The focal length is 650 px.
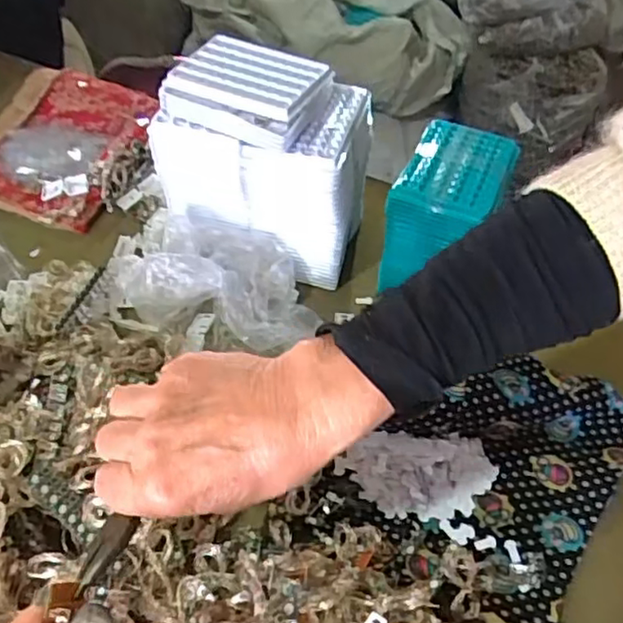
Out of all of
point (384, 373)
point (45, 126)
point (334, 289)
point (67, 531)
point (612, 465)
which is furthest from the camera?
point (45, 126)

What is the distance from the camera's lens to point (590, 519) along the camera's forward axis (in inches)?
20.57

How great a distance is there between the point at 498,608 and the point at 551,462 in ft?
0.459

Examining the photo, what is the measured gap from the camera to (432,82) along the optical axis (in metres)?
1.798

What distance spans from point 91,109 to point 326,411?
715 millimetres

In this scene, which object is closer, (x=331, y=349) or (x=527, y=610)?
(x=331, y=349)

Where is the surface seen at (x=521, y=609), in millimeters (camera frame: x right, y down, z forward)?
(155, 220, 472)

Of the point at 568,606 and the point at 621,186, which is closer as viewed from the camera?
the point at 621,186

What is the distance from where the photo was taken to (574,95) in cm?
163.9

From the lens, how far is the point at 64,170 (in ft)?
2.536

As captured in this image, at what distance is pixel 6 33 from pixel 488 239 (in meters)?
1.380

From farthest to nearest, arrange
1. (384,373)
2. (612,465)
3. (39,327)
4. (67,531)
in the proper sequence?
(39,327), (612,465), (67,531), (384,373)

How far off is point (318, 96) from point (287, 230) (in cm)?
13.0

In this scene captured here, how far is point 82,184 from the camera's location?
750 mm

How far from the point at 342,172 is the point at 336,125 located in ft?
0.173

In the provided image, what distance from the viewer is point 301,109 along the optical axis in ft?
1.863

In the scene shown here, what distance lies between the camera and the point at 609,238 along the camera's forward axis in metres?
0.294

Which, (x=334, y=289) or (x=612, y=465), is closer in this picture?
(x=612, y=465)

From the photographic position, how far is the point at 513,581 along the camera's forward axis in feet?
1.581

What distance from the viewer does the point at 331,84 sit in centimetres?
61.4

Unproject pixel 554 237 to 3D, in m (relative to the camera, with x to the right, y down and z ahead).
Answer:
(0.111, -0.034, 0.297)

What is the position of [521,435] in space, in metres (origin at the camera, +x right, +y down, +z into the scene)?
(0.186, 0.110, 0.571)

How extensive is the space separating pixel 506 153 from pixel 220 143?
0.274 m
